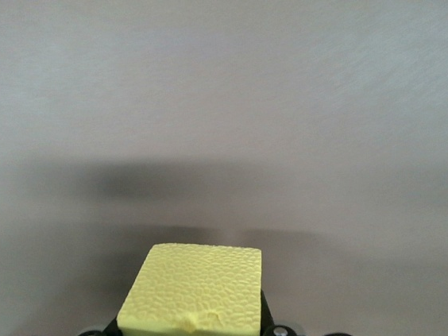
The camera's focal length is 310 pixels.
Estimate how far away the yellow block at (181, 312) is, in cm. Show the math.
Actual size ≈ 5.6 cm
Edge pixels: (119, 312), (260, 312)
Size in pixels = 260 - 119 = 141 px
Depth = focal length × actual size / size in pixels = 310 × 5.6 / 141 = 12.3 cm
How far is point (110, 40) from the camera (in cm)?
22.2
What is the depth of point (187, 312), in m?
0.122
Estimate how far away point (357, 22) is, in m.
0.195
